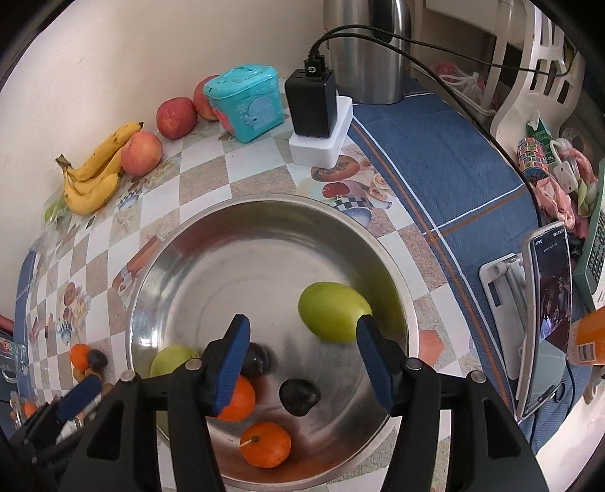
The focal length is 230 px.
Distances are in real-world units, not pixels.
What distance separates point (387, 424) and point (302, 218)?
0.160 metres

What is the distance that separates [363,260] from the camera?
0.535ft

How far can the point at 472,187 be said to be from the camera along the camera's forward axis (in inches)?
7.73

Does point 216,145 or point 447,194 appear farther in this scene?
point 216,145

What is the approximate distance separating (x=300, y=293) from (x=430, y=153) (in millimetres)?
218

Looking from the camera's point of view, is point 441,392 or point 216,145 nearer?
point 441,392

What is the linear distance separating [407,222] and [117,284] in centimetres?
32.5

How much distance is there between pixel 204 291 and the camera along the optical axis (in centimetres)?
19.4

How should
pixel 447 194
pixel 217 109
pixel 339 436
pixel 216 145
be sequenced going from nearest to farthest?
pixel 339 436 < pixel 447 194 < pixel 217 109 < pixel 216 145

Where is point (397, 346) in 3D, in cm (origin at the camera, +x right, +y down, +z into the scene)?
(4.0, 3.6, 8.5)

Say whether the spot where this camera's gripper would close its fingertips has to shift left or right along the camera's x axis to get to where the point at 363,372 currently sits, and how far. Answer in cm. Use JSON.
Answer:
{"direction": "right", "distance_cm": 4.4}

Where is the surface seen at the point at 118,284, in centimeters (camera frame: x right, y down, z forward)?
(-21.9, 2.9, 21.4)

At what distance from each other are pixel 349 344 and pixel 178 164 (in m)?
0.307

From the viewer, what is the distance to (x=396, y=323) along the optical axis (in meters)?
0.140

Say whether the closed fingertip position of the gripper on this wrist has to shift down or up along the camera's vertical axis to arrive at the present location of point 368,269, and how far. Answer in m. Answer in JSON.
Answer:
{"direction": "up", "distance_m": 0.030}

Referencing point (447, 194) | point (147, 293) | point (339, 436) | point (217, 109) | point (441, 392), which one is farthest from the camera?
point (217, 109)

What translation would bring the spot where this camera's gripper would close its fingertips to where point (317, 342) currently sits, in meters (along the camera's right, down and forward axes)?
(0.011, 0.025, 0.037)

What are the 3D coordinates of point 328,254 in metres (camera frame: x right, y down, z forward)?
(0.021, -0.004, 0.185)

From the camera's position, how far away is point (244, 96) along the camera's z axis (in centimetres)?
20.3

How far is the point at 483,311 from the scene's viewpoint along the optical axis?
5.91 inches

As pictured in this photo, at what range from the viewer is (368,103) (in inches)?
10.69

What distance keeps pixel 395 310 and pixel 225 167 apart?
0.778ft

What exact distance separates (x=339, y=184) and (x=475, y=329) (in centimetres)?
18.4

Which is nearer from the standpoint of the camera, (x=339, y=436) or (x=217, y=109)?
(x=339, y=436)

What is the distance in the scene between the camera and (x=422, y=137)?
0.764 ft

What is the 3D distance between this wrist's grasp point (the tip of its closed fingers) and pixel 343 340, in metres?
0.034

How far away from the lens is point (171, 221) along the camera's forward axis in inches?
9.16
